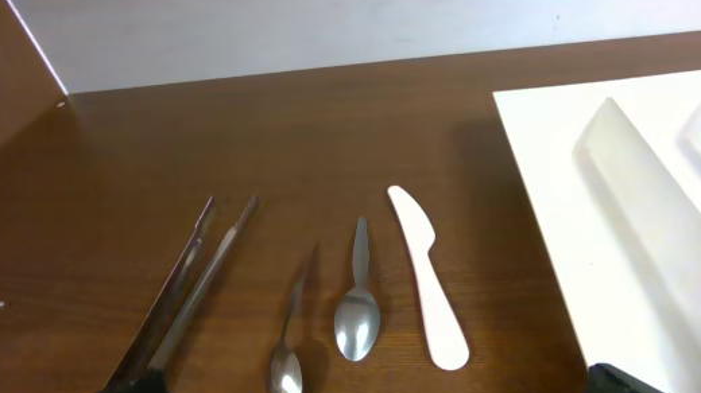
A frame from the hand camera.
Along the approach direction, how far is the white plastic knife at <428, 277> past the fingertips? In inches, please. 7.3 inches.
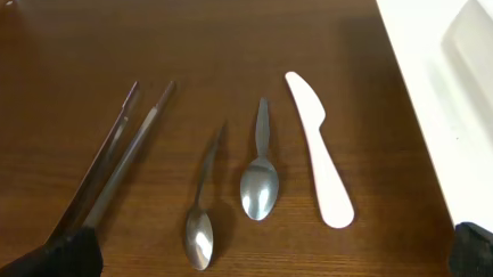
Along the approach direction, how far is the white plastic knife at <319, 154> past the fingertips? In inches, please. 7.1 inches.
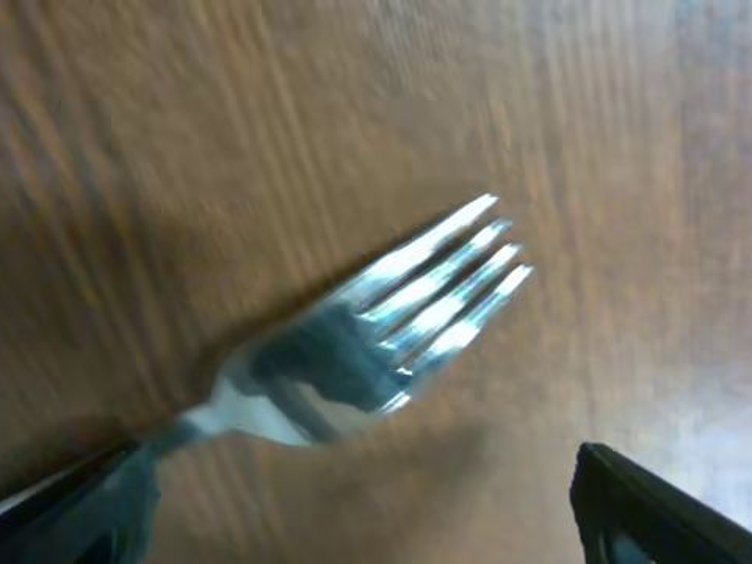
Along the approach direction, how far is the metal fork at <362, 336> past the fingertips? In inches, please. 0.7 inches.
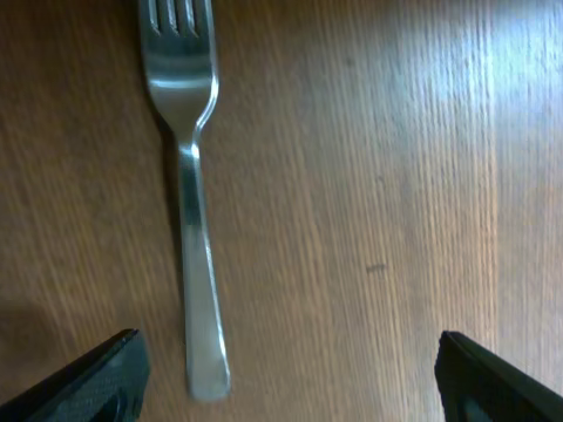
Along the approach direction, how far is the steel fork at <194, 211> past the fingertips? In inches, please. 2.8 inches.
